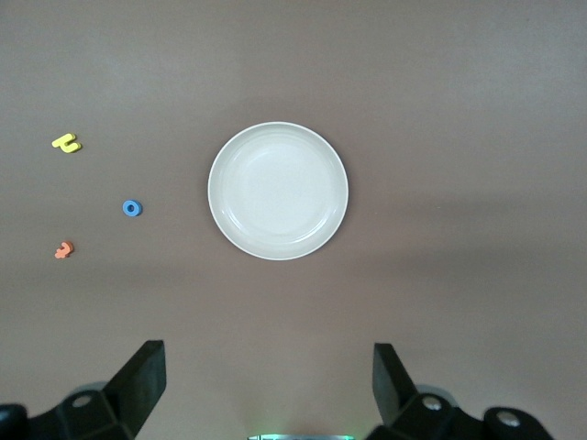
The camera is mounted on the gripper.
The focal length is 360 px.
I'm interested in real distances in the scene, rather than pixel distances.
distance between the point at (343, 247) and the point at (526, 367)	37.7 cm
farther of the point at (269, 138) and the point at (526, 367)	the point at (526, 367)
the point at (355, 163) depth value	51.1 cm
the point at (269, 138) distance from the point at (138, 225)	24.5 cm
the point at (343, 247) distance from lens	54.4 cm
